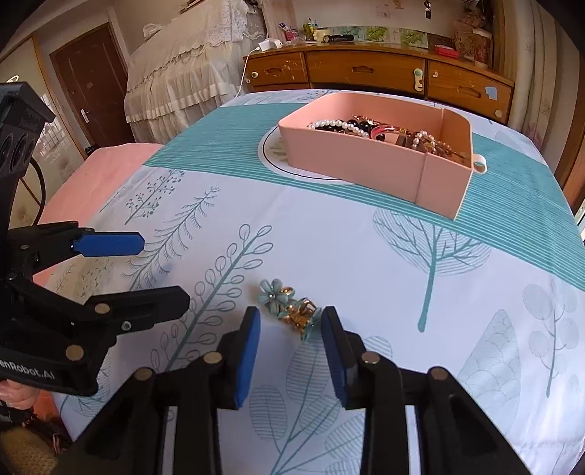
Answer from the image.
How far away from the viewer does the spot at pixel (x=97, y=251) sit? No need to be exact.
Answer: 5 in
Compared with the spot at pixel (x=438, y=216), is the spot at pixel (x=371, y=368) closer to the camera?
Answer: Yes
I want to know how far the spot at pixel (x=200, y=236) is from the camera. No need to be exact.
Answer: 8 in
